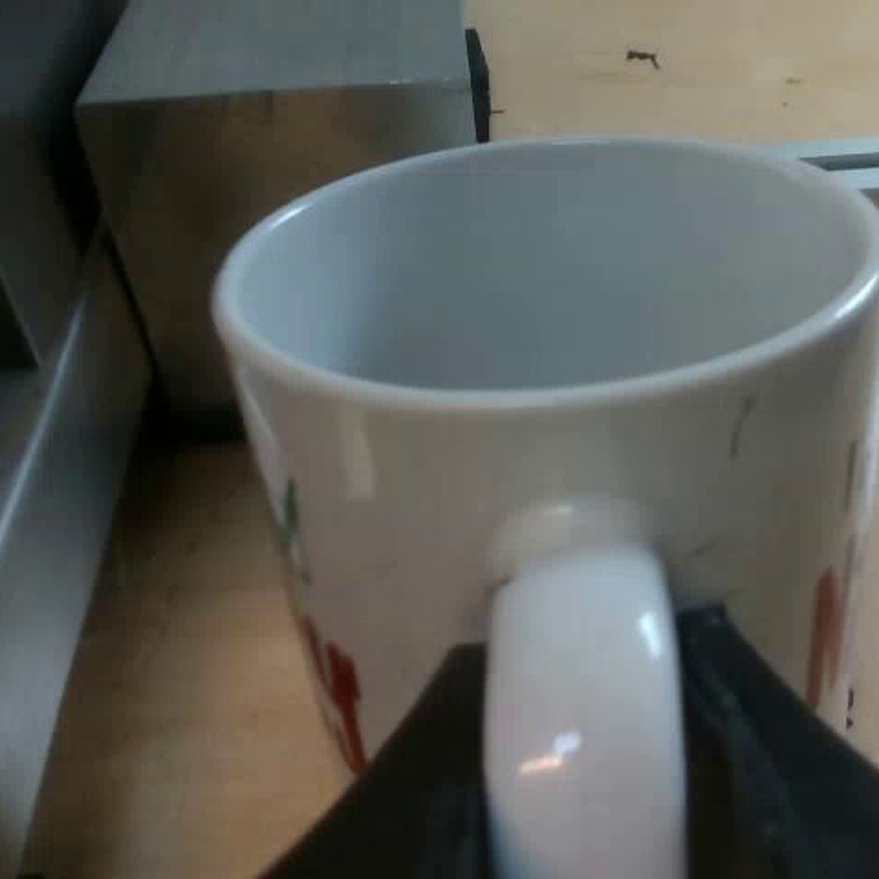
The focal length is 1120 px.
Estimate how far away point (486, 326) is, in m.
0.175
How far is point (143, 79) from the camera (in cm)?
22.5
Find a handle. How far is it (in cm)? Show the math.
Pixel: (585, 770)
Opposite edges: (486, 710), (680, 710)
Size in the image = 680 - 486 = 194 px
Actual size ≈ 1.6 cm
Depth = focal length * actual size / size in the image = 1120 * 1.6 / 194 = 9.2 cm
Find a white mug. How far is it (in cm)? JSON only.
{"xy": [484, 293], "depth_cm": 17.3}
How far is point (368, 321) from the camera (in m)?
0.163
